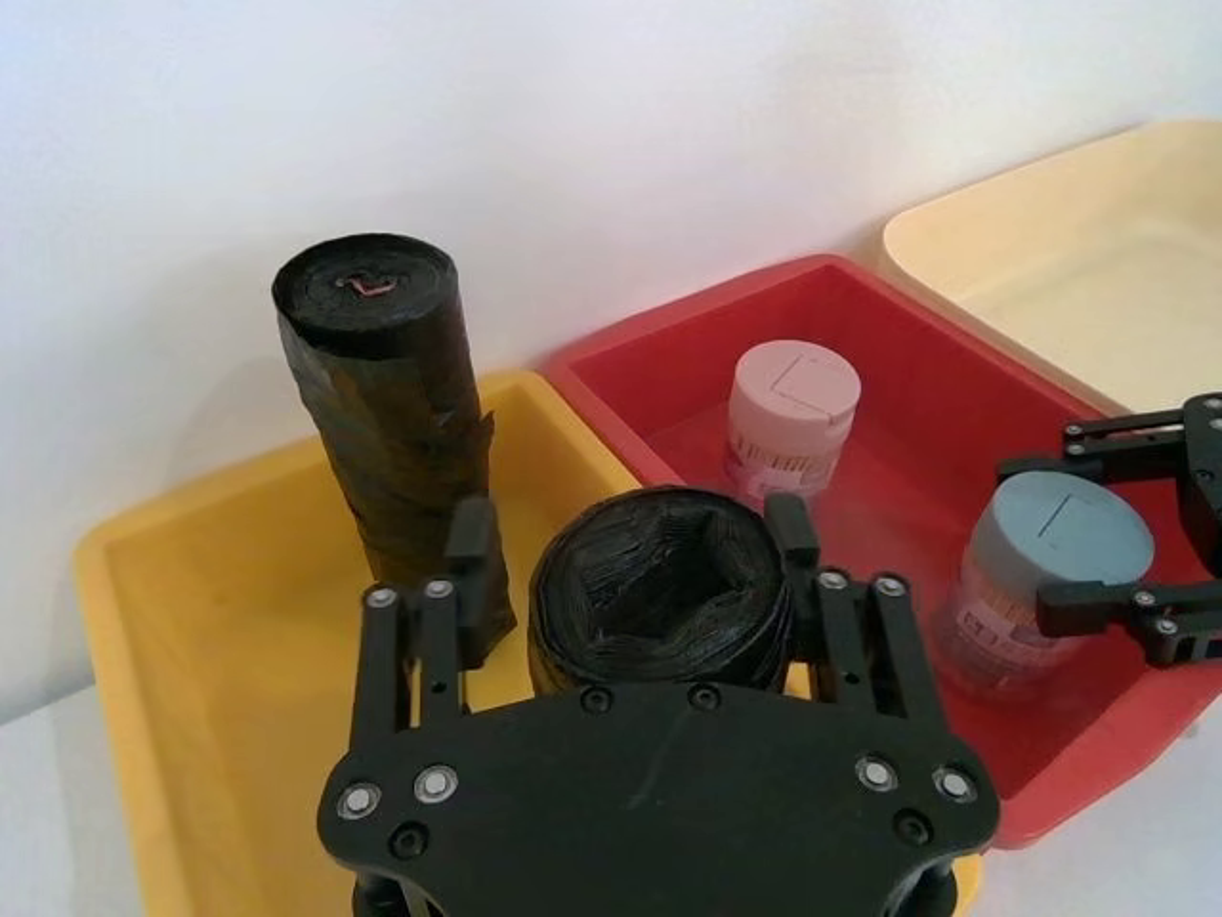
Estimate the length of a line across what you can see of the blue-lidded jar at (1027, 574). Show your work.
Real size: about 8.2 cm
Edge pixels: (953, 651), (1109, 491)
Size in the image = sqrt((1109 - 953)^2 + (651 - 491)^2) = 223 px
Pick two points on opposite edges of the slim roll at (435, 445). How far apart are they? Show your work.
Real size: about 4.8 cm
Edge pixels: (333, 471), (492, 431)
Size in the image = sqrt((492 - 333)^2 + (471 - 431)^2) = 164 px
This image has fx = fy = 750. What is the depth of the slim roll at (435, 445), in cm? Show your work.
Distance = focal length * real size / size in the image = 750 * 4.8 / 164 = 22.0 cm
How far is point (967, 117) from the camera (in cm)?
42.5
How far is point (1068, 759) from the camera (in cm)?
20.8
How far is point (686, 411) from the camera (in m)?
0.396
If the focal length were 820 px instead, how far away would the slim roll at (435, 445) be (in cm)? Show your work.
Distance = focal length * real size / size in the image = 820 * 4.8 / 164 = 24.0 cm
